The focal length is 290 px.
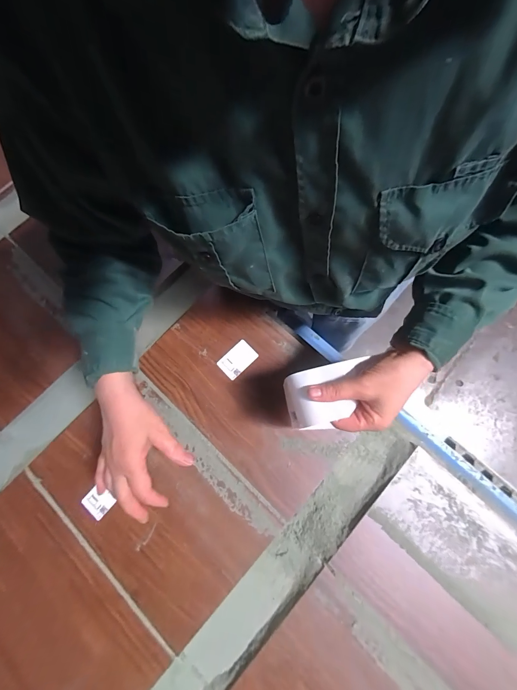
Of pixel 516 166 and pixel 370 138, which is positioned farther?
pixel 516 166

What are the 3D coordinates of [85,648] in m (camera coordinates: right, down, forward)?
(-0.234, 0.411, 0.392)

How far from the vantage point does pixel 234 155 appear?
21.3 centimetres

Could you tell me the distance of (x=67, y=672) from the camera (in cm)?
38.5

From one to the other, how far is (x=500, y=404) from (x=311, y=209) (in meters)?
1.593

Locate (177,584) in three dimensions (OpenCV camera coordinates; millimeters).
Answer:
(-114, 337, 408)

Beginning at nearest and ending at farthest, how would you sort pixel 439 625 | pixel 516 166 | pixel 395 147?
pixel 395 147 < pixel 516 166 < pixel 439 625

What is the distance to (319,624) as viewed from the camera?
1.278 feet

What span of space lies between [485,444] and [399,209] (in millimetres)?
1485

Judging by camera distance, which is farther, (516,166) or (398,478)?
(398,478)

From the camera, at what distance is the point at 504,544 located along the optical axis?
0.408 meters

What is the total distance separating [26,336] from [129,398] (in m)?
0.344

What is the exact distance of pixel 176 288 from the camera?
1.723 ft

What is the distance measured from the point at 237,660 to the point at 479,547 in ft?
1.209

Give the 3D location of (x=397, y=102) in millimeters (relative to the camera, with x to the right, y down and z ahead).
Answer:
(83, -145, 173)

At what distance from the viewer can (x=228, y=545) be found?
0.420 meters

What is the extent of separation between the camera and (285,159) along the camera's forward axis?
207 mm

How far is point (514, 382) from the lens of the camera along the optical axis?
1355mm

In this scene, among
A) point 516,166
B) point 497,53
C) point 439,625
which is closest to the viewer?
point 497,53

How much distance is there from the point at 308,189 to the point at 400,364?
19.7 cm

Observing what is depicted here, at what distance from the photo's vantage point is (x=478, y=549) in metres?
0.408

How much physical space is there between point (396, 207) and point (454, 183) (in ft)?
0.137

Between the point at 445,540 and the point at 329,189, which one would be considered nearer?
the point at 329,189
